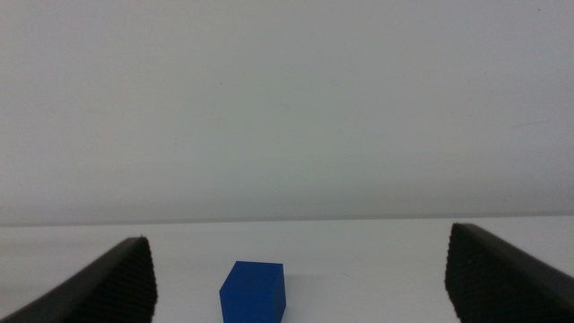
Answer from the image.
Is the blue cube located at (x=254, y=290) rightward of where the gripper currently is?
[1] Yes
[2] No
[2] No

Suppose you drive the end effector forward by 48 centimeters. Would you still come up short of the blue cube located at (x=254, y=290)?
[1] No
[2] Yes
[1] No

